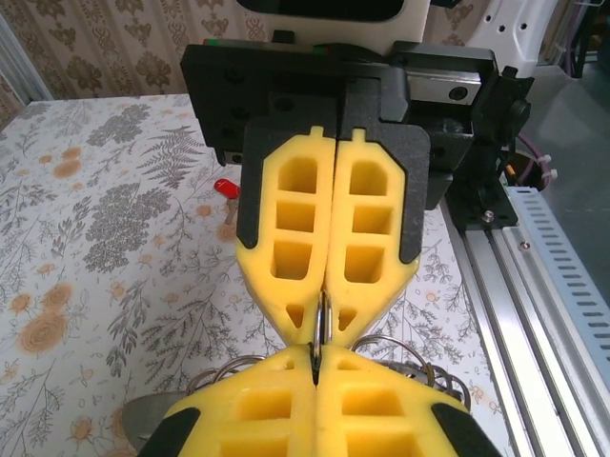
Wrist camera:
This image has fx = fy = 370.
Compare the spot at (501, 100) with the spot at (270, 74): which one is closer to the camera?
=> The spot at (270, 74).
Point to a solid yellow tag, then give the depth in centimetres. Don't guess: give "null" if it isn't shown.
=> null
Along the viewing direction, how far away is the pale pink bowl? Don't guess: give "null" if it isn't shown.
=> null
